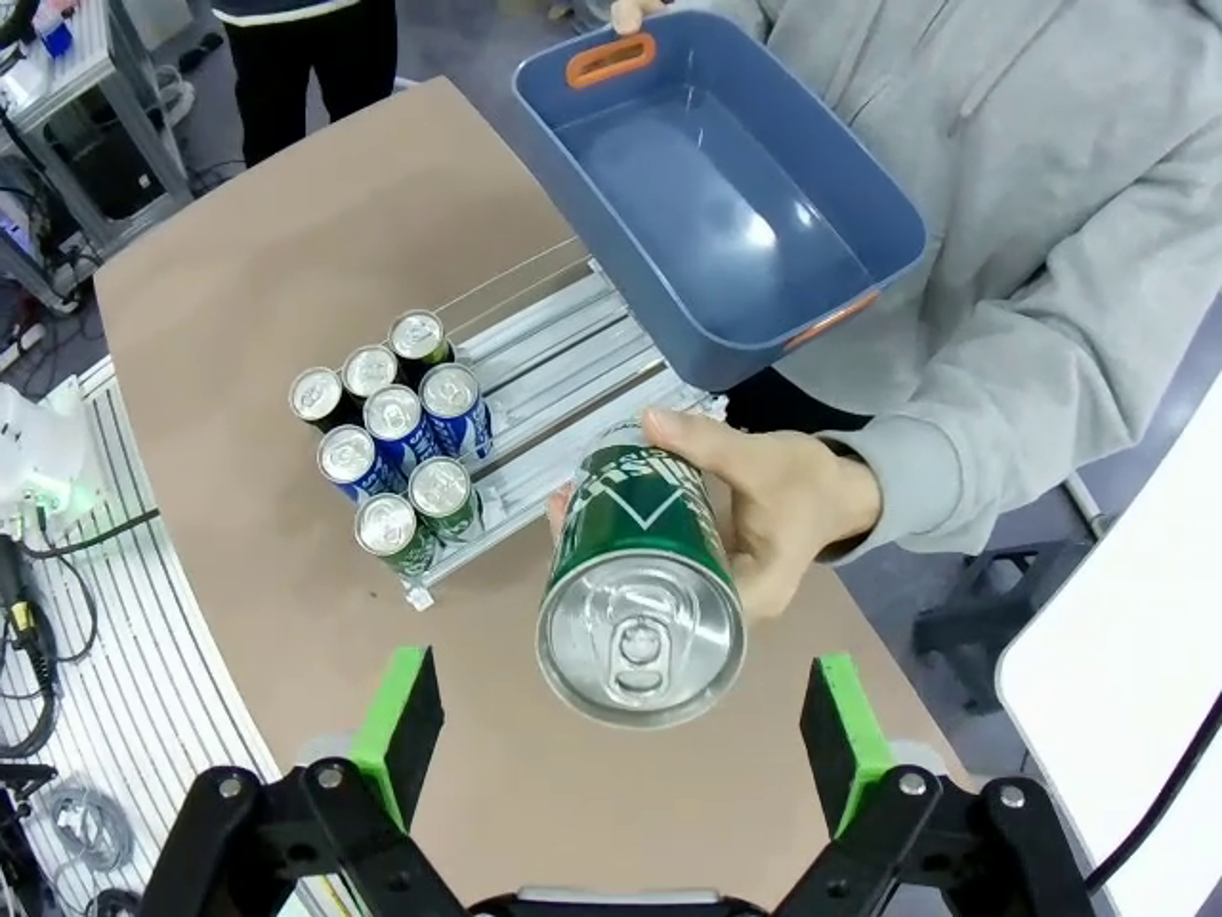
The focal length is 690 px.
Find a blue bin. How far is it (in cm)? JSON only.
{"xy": [739, 218], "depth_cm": 50.8}
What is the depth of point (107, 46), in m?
1.092
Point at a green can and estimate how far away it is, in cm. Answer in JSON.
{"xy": [392, 535], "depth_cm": 53.8}
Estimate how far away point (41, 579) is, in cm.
75.6
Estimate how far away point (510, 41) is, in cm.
206.3
